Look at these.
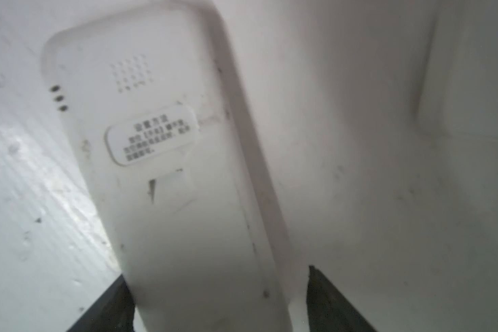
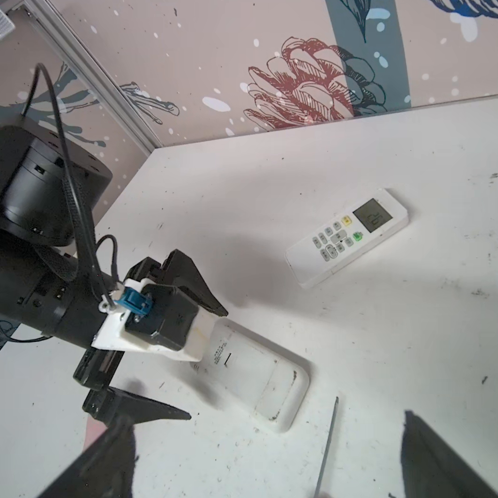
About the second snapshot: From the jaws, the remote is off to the right as seen in the photo.
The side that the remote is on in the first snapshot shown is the left.
